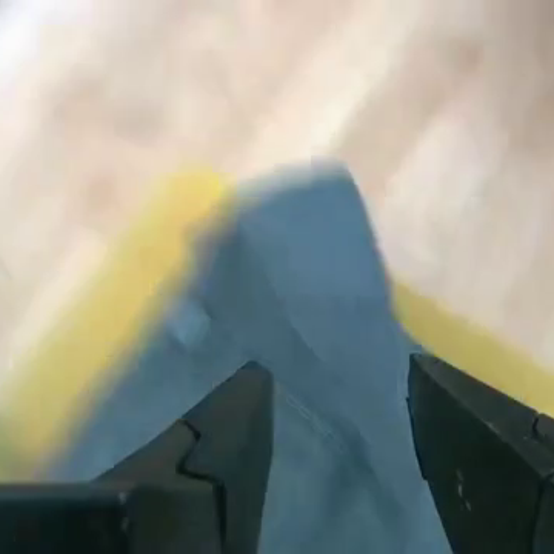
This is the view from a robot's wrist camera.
you're the gripper. is the hat @ column 302, row 308 less than 100mm from your fingertips? no
